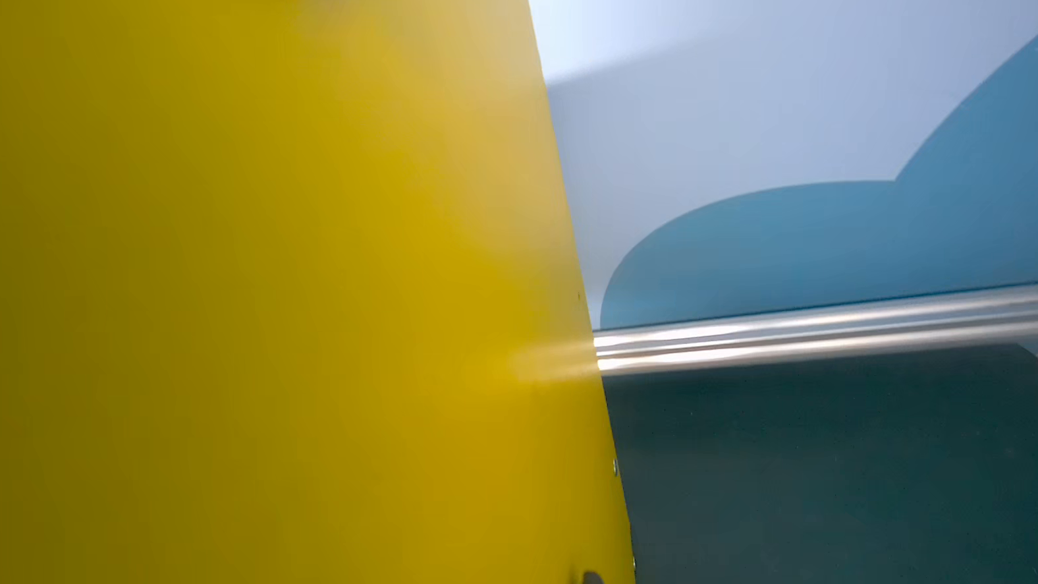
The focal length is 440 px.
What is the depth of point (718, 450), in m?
0.416
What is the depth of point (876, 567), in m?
0.326
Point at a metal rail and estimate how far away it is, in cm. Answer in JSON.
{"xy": [868, 324], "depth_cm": 39.9}
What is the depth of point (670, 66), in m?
0.315
